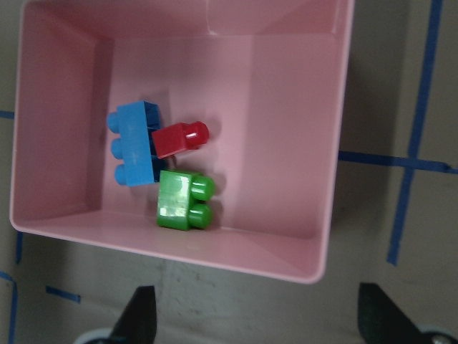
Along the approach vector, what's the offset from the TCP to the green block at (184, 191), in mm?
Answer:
208 millimeters.
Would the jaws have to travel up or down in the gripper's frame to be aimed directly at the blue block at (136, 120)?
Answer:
Up.
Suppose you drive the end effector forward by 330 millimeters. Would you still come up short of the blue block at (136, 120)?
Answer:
No.
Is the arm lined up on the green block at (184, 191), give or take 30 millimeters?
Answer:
No.
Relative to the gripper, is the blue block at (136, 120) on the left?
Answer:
Yes.
